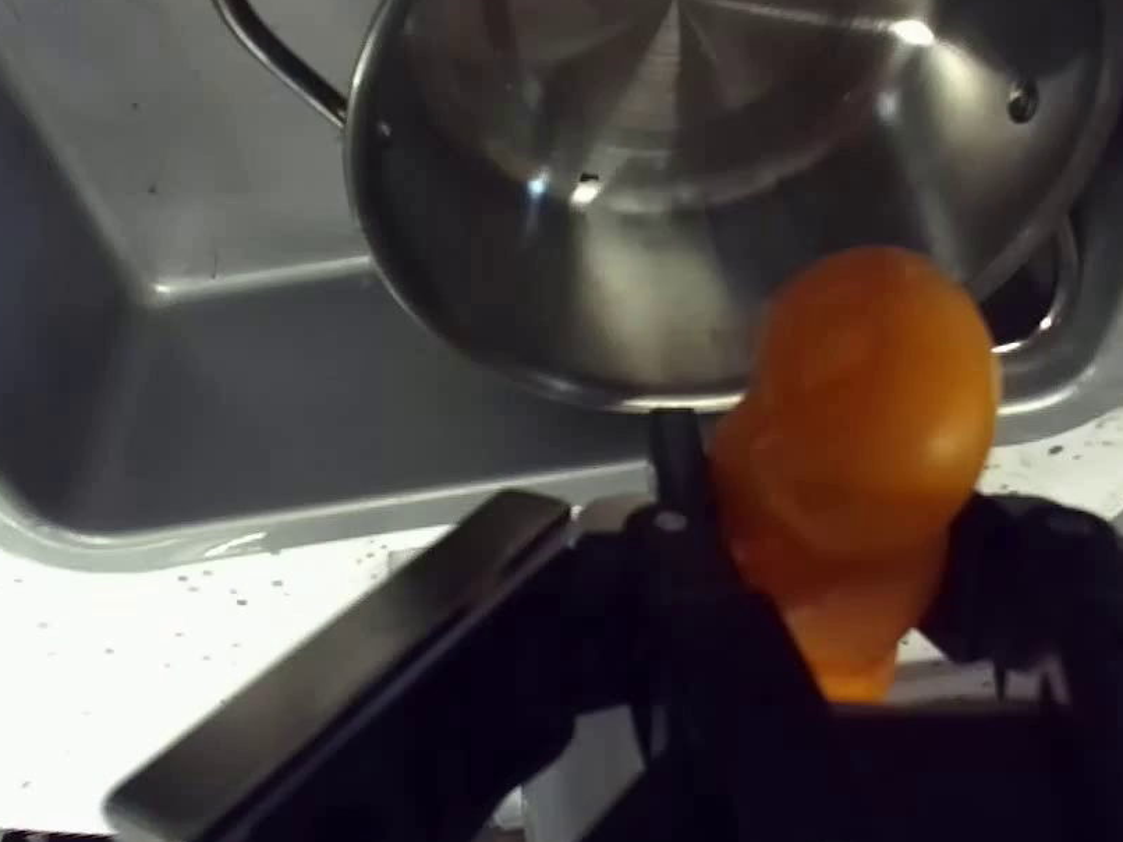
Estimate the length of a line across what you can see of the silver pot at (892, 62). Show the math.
True size ≈ 12.6 cm
Opposite edges: (349, 133), (1108, 133)
Size in pixels = 1108 − 349 = 759 px
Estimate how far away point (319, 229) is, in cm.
24.4
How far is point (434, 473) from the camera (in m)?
0.22
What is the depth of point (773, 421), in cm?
13.7
